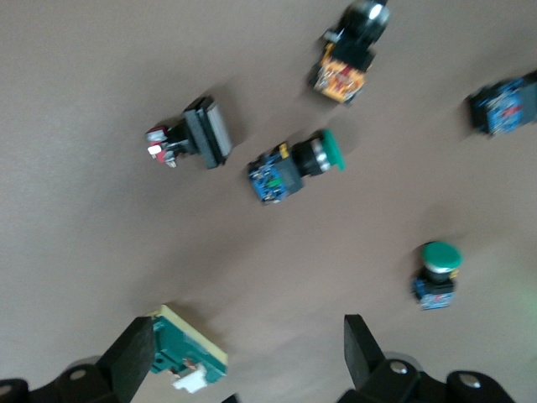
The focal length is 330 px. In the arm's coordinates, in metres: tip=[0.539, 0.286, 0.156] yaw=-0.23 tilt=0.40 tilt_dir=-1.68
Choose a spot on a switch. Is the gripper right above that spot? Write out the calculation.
Switch: pixel (187, 360)
Where the gripper would land: (248, 183)
Gap right in the picture ≈ -0.076 m
Gap up in the picture ≈ -0.200 m
Picture right, in the arm's axes = (cos(yaw), sin(yaw)) = (cos(-0.23), sin(-0.23)) = (0.974, -0.228)
Picture up, in the arm's axes = (-sin(yaw), cos(yaw)) = (0.228, 0.974)
Move = gap right · picture right + gap up · picture up = -0.076 · (0.974, -0.228) + (-0.200) · (0.228, 0.974) = (-0.120, -0.177) m
Target = tip + move = (0.539, 0.286) + (-0.120, -0.177) = (0.419, 0.109) m
Length of the move = √((-0.120)² + (-0.177)²) = 0.214 m
Lined up (within 0.02 m)? 0.214 ≥ 0.02, so no
